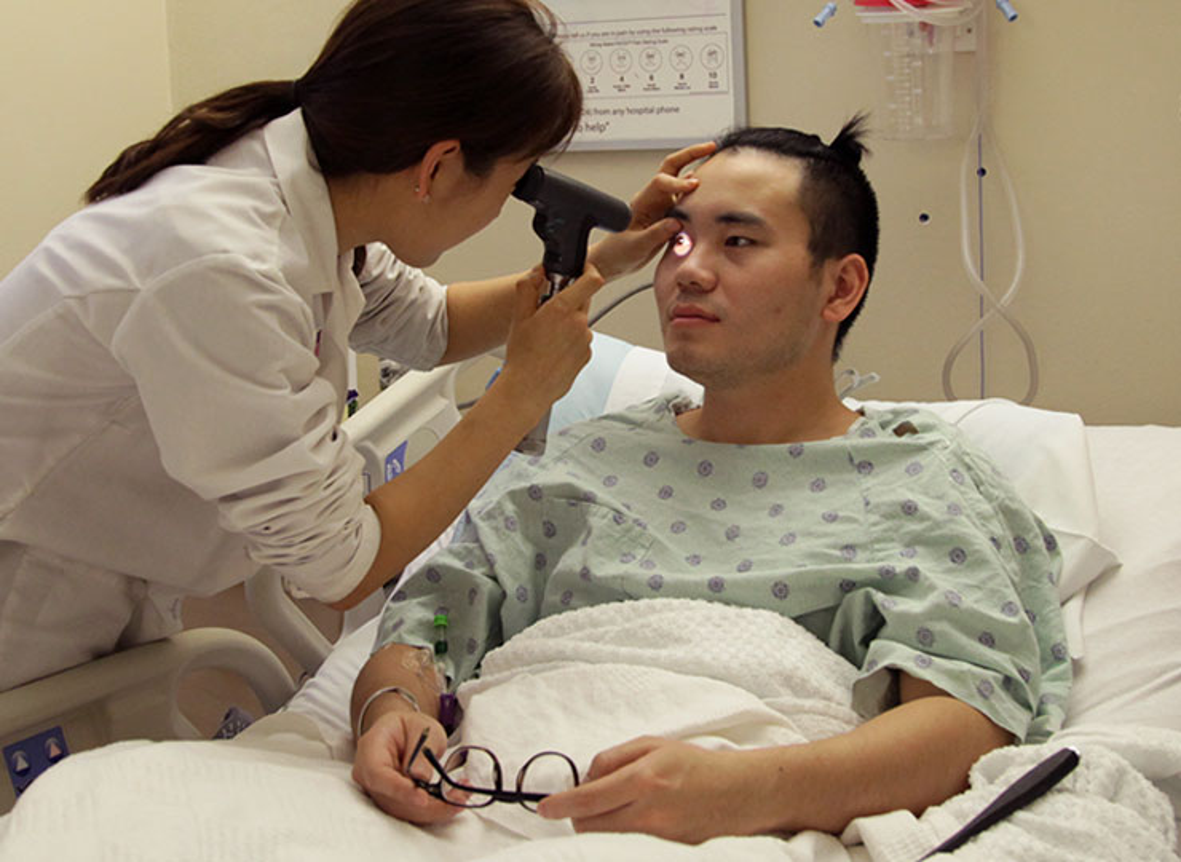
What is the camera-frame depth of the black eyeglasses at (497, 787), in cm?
139.4
